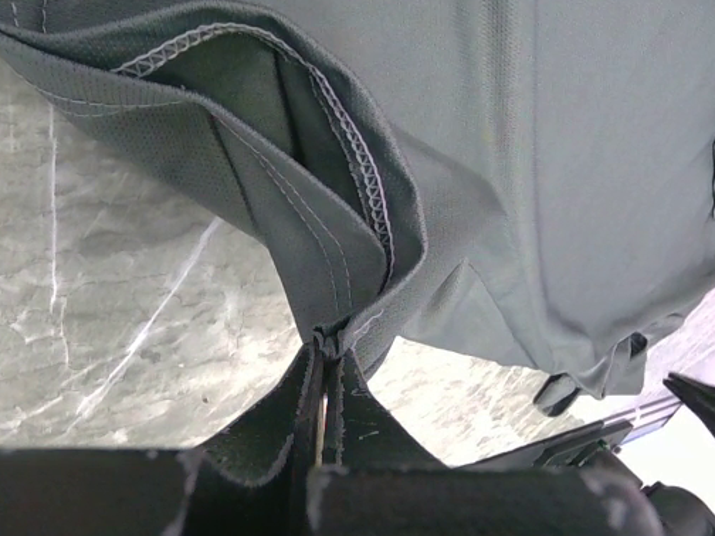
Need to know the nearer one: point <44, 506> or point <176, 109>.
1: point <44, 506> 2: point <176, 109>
1: point <44, 506>
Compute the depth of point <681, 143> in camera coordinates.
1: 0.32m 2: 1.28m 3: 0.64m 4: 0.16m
1: 0.32m
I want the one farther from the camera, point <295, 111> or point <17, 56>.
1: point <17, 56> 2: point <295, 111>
2: point <295, 111>
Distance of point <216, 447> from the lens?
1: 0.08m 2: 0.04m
1: 0.08m
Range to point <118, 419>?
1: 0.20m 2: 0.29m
1: 0.20m
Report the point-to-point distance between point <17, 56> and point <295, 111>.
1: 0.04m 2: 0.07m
2: 0.07m
